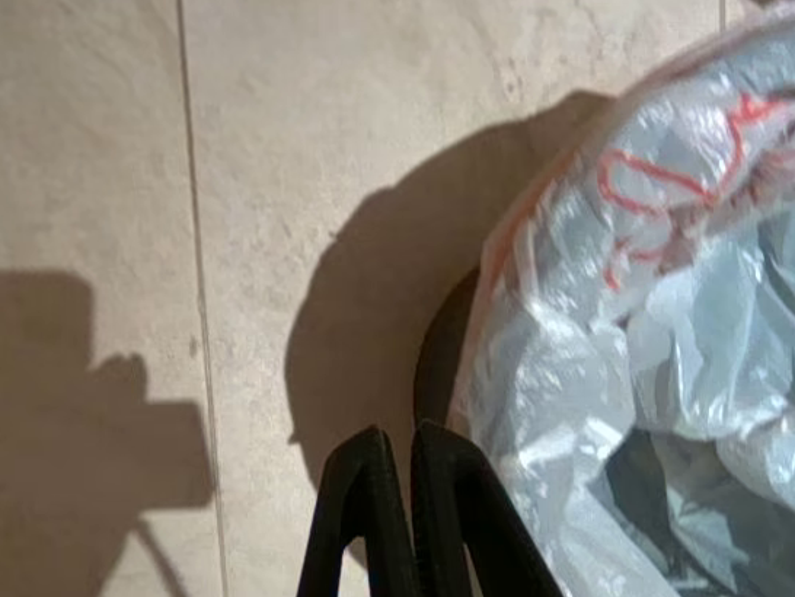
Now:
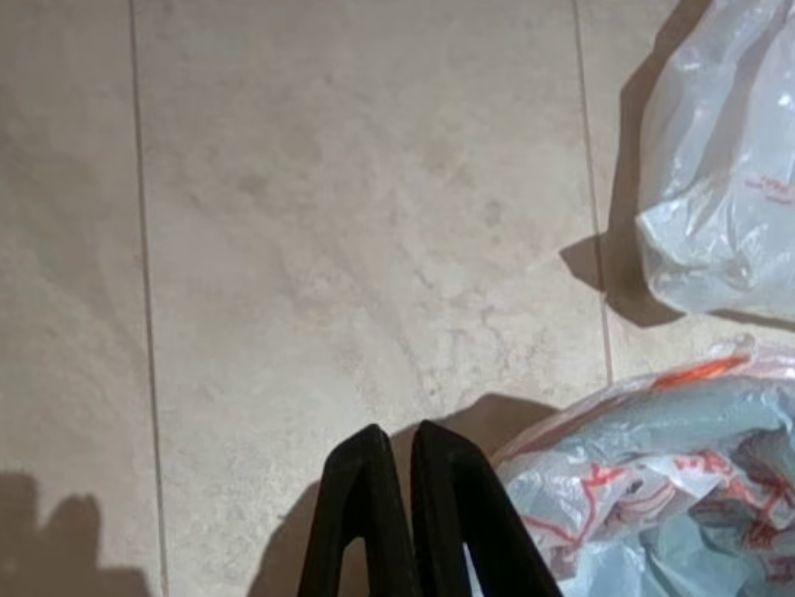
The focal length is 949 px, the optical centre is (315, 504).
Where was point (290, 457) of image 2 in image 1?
[344, 164]
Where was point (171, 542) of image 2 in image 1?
[208, 262]
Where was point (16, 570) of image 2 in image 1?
[38, 291]
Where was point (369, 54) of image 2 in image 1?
out of view
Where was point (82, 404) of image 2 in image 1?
[103, 98]
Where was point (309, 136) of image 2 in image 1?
out of view
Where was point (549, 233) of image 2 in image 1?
out of view
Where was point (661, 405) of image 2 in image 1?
out of view
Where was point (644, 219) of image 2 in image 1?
out of view
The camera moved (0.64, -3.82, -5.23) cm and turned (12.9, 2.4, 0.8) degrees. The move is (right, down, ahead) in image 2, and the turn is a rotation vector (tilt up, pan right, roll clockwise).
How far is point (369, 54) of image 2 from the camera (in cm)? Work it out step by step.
In image 1: out of view, so can't triangulate
Depth ≈ 66.0 cm
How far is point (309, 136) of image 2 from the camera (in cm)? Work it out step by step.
In image 1: out of view, so can't triangulate
Depth ≈ 64.8 cm
